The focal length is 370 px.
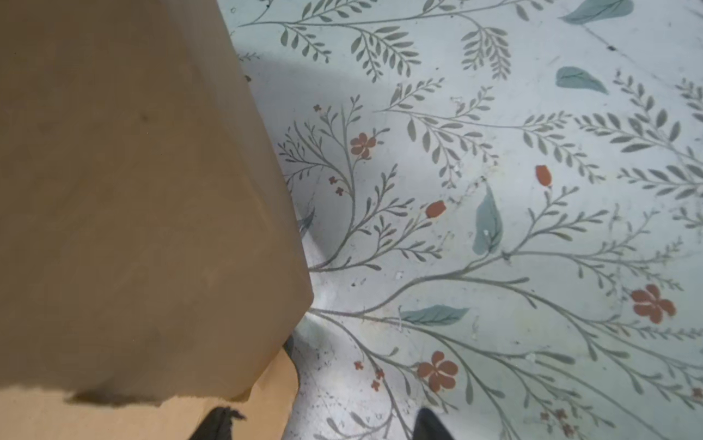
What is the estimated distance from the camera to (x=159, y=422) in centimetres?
16.8

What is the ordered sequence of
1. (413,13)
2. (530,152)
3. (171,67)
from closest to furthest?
(171,67), (530,152), (413,13)

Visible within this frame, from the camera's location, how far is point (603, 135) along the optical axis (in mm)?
178

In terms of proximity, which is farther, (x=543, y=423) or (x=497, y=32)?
(x=497, y=32)

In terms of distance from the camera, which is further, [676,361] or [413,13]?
[413,13]

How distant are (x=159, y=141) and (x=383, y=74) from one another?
0.164 m

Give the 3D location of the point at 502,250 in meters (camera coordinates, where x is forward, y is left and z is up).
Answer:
(0.173, -0.067, -0.013)

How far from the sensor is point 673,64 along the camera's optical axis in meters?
0.182

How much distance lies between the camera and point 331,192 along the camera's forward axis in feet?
0.616

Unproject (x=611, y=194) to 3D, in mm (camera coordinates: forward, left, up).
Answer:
(173, -113, 11)

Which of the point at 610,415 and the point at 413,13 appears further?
the point at 413,13

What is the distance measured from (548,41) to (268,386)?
0.676ft

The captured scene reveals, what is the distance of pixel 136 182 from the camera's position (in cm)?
5.3

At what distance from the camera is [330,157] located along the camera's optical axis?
19.2 centimetres

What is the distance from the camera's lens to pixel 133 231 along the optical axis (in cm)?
5.8

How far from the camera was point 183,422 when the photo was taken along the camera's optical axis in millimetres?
168

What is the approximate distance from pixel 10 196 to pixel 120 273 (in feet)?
0.078

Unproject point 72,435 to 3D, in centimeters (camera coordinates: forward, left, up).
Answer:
(17.0, 13.8, -9.9)

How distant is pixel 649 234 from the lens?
0.168 m

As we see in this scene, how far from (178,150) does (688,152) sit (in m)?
0.209

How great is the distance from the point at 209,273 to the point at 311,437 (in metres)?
0.116

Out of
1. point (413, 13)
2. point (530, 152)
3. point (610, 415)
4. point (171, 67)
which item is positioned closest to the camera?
point (171, 67)

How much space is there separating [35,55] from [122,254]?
3.2 centimetres
